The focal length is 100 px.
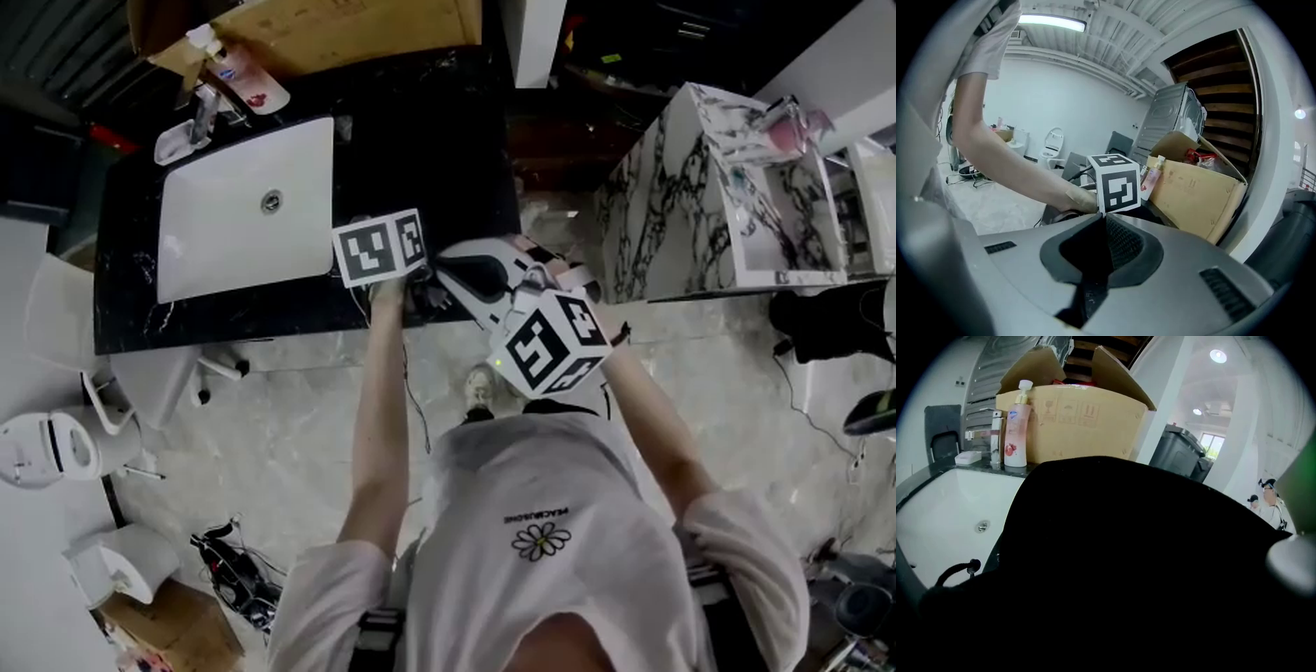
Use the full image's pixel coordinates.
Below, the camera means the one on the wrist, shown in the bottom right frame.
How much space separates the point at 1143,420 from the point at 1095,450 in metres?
0.19

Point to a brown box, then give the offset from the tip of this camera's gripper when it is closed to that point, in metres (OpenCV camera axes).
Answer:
[1080,420], offset (-0.089, -0.295, 0.125)

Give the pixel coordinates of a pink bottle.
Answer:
[1017, 427]

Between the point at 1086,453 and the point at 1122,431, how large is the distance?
0.452ft

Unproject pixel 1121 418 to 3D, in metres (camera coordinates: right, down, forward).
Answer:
(0.038, -0.255, 0.242)

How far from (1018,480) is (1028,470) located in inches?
2.08

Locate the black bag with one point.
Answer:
(1126, 565)

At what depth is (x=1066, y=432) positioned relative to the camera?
252 mm

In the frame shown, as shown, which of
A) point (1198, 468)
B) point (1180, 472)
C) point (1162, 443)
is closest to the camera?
point (1162, 443)

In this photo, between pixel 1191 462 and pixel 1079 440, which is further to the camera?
pixel 1191 462

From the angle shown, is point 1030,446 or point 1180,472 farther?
point 1180,472

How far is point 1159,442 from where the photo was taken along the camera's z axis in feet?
2.25

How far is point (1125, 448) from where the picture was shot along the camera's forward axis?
314mm

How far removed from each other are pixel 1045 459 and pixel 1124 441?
10.90 inches

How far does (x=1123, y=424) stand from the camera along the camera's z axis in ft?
0.84

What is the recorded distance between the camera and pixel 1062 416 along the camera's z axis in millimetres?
217

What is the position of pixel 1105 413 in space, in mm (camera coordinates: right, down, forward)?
(-10, -259, 229)

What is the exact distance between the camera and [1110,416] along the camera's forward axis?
23.6cm

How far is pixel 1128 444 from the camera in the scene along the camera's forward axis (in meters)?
0.30

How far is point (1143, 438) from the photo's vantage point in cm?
51.8
